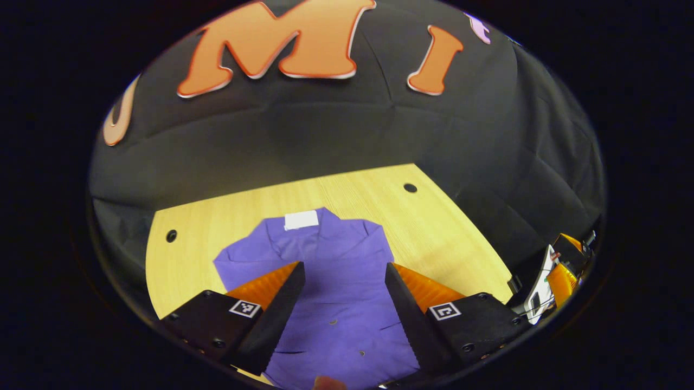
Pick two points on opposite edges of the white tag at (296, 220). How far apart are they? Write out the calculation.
Physical size ≈ 9.5 cm
Edges: (285, 222), (317, 217)
Apparent size = √((317 - 285)² + (222 - 217)²) = 32 px
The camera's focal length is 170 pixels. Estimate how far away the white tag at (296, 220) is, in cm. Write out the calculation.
Distance = focal length × physical size / apparent size = 170 × 9.5 / 32 = 50.5 cm
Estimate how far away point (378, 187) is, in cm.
63.7
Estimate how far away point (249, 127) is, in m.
0.34
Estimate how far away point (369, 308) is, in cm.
30.8
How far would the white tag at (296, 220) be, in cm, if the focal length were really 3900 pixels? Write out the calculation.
Distance = focal length × physical size / apparent size = 3900 × 9.5 / 32 = 1157.8 cm
